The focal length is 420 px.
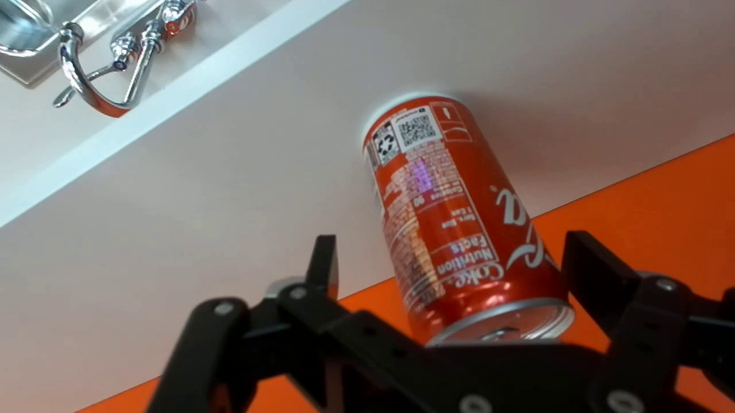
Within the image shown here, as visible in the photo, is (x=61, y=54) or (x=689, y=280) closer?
(x=689, y=280)

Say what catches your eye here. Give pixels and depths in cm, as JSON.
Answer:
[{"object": "curved chrome tap", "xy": [140, 77], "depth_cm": 53.5}]

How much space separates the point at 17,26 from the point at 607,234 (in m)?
0.853

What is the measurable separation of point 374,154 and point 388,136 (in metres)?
0.011

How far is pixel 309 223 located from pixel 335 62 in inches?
4.08

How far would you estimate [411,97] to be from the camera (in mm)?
187

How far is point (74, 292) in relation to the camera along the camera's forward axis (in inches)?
10.04

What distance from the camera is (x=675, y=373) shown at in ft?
0.264

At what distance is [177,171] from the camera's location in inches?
7.71

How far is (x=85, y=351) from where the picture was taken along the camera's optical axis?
318 mm

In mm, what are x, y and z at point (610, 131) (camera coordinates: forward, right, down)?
(233, 133, -43)

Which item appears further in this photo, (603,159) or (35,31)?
(35,31)

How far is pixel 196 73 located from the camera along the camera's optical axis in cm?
18.0

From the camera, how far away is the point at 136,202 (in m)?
0.206

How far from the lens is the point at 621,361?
81mm

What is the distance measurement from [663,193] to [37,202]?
344mm

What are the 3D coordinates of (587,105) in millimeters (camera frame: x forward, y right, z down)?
(214, 110, -52)
